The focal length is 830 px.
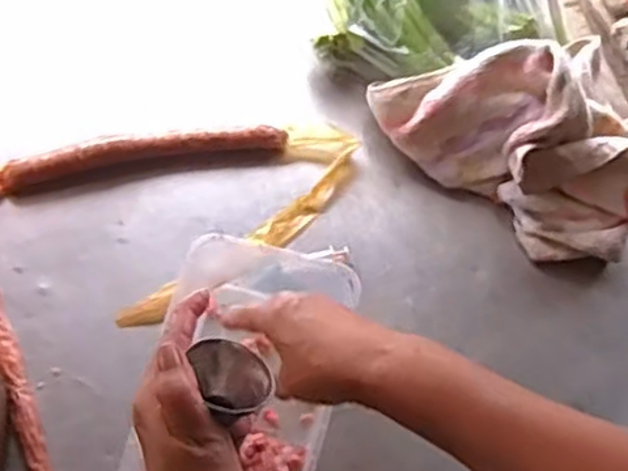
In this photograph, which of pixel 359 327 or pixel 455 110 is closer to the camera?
pixel 359 327

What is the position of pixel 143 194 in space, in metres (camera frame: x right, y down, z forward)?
(-0.166, -0.040, 0.805)

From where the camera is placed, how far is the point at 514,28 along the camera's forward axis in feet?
2.729

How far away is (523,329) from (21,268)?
0.482 meters

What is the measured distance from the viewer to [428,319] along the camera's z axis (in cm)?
80.8

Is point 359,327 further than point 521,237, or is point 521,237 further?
point 521,237

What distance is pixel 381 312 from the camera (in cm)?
81.3

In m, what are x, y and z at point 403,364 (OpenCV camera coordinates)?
(0.051, 0.074, 0.482)

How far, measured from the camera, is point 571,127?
0.802 meters

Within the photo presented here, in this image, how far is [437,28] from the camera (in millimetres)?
846

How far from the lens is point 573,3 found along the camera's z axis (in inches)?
70.27

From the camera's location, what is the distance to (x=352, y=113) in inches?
34.00

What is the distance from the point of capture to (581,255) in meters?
0.808

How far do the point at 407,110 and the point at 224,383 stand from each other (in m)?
0.430

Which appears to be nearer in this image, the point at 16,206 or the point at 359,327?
the point at 359,327

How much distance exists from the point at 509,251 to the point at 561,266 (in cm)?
5.0

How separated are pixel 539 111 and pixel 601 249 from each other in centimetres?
14.3

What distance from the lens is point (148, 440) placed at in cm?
44.8

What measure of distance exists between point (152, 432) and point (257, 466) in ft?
0.866

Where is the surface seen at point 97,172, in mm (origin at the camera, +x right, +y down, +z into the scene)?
(-213, -62, 811)

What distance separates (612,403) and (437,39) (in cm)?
38.7
